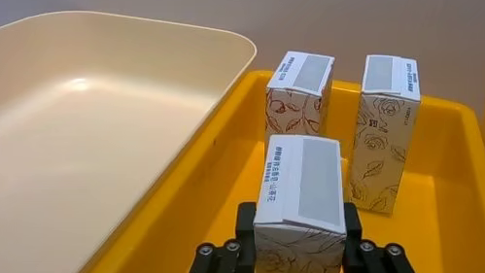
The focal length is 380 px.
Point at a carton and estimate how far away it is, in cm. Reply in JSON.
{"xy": [390, 91], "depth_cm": 22.9}
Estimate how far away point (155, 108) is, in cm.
39.5
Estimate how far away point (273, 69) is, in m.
0.387
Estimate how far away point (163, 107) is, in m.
0.395
